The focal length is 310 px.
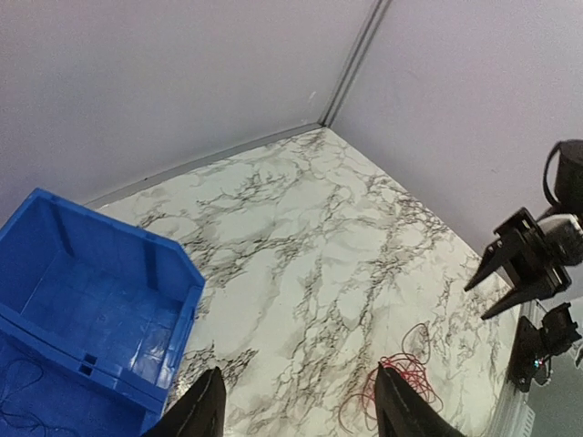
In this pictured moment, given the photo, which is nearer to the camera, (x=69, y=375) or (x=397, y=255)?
(x=69, y=375)

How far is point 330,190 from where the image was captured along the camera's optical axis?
633 mm

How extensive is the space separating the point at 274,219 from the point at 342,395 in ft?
0.995

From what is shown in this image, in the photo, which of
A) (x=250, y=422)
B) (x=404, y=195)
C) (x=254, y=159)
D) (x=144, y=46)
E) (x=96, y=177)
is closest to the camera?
(x=250, y=422)

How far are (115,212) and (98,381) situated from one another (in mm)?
303

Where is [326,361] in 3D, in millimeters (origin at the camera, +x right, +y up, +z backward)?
(40, -185, -387)

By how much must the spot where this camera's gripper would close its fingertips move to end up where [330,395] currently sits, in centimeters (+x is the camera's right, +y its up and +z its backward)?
(4.2, -16.8, -26.3)

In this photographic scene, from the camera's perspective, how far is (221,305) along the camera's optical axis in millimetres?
393

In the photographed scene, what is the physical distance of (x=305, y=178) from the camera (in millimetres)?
632

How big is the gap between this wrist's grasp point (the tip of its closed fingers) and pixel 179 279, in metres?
0.279

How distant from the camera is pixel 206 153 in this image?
587 mm

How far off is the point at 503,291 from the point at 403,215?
1.051 ft

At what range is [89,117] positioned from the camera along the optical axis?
0.336 meters

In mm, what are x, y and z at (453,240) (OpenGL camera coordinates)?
(372, -38, -671)

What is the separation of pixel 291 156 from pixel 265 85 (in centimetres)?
17.0

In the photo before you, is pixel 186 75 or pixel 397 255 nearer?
pixel 186 75

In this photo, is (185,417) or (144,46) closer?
(185,417)

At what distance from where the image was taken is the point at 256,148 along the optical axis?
2.121ft

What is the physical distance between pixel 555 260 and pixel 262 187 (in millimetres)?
482

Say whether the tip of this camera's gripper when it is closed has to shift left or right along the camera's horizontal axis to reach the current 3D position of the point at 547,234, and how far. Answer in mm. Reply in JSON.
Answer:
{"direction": "right", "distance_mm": 259}

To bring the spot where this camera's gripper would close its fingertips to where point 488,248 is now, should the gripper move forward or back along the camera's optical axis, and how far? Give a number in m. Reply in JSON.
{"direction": "forward", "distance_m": 0.206}

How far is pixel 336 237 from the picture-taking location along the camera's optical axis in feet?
1.802

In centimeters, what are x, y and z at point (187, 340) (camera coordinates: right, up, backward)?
(-12.4, -13.0, -31.6)

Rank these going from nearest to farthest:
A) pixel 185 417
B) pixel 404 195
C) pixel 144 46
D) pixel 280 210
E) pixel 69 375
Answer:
pixel 185 417
pixel 69 375
pixel 144 46
pixel 280 210
pixel 404 195

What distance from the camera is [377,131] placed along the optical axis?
2.584 feet

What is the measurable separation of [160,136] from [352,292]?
40.7 cm

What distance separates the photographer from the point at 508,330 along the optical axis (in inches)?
21.18
